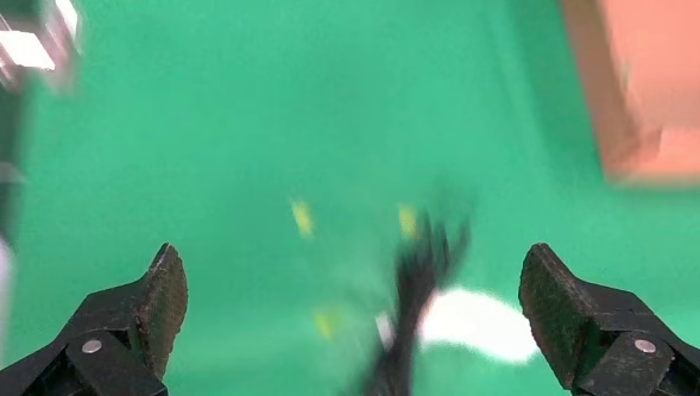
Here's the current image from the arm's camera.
What is the depth value of point x=372, y=225 in cm?
Answer:
31.2
Give me the depth of point x=643, y=74. Answer in cm.
Answer:
38.4
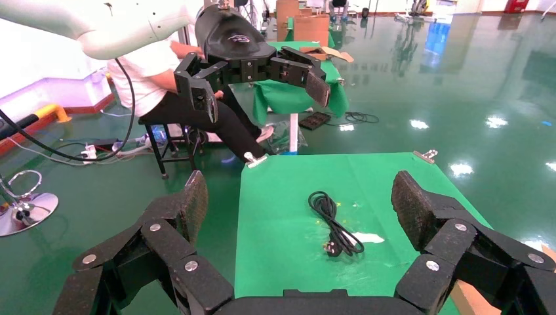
What is the depth value of point x=90, y=208 in cm?
Answer:
158.9
Give me the depth of point x=209, y=140. Answer in cm.
Answer:
211.6
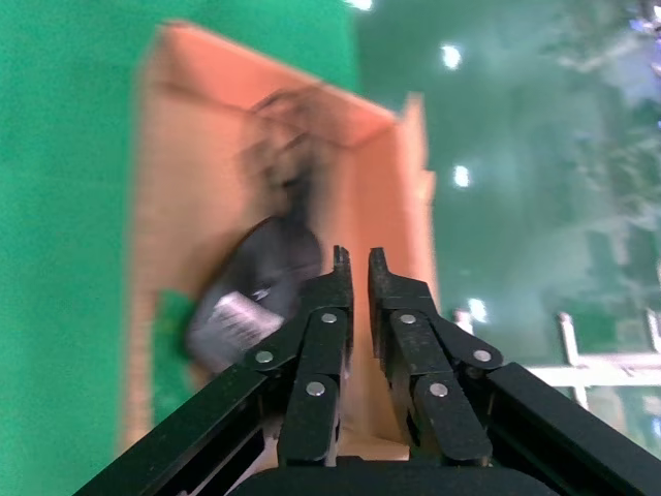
What is the depth value of point x=524, y=410 in cm?
Answer:
8.5
Give me the depth of point x=95, y=128. Answer in cm.
Answer:
23.6
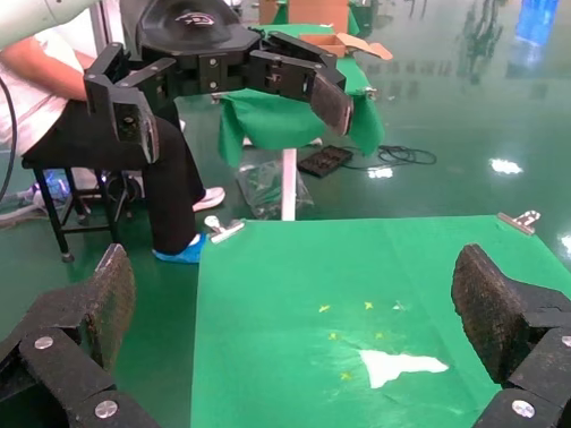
What is the depth value of point x=521, y=271 in cm?
Answer:
77.8
Give me the depth of point x=23, y=293. Answer in cm.
Answer:
161.3
